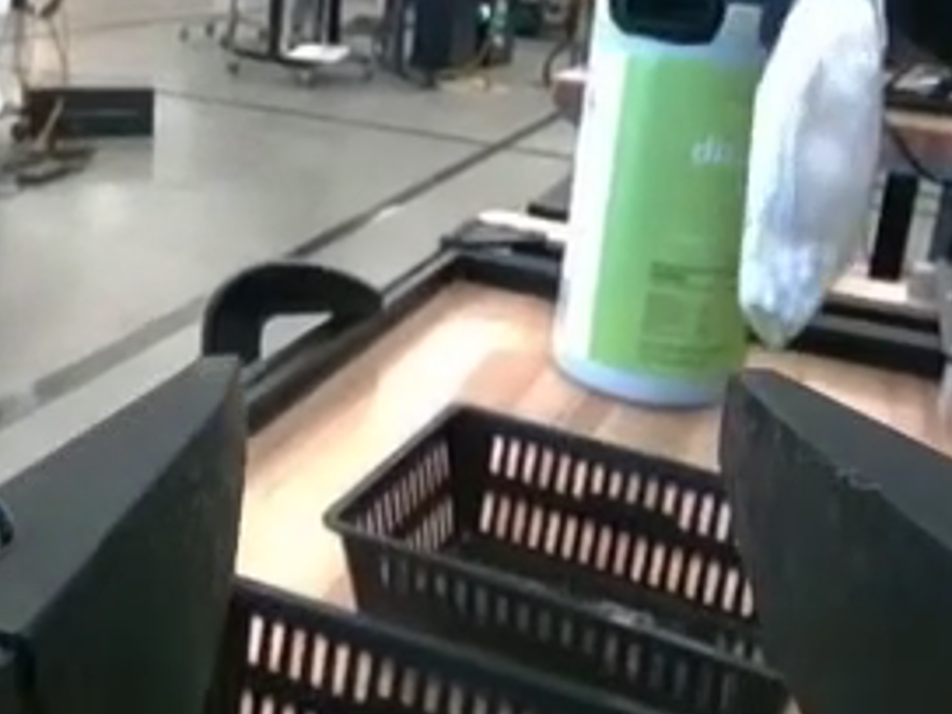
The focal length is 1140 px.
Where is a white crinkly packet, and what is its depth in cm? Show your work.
Pixel: (813, 155)
Opposite edges: (752, 112), (885, 124)
Apparent size = √((885 − 752)² + (124 − 112)²) = 134 px
Physical size ≈ 3.3 cm
Depth = focal length × physical size ÷ apparent size = 1140 × 3.3 ÷ 134 = 28.1 cm
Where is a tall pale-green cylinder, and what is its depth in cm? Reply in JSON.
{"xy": [666, 173], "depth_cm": 57.7}
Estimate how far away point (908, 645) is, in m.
0.07
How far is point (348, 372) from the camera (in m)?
0.63
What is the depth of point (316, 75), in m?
5.72
